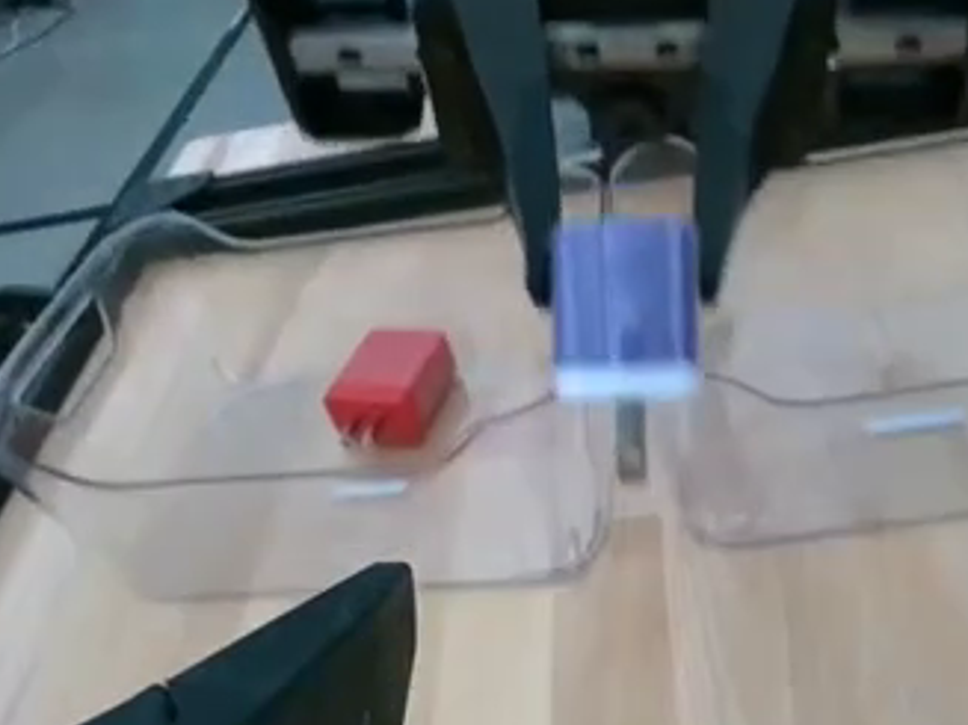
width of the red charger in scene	0.054 meters.
